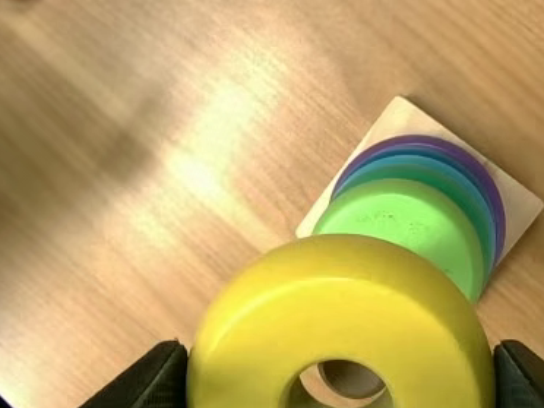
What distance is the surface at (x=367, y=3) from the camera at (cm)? 27.1 centimetres
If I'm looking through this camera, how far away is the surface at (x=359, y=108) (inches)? 11.0 inches
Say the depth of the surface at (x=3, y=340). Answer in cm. 35.4 centimetres
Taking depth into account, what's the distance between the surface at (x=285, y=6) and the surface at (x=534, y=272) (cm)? 18.1 centimetres
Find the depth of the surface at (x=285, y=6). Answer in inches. 11.1 inches
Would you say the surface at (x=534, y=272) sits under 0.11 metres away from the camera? no
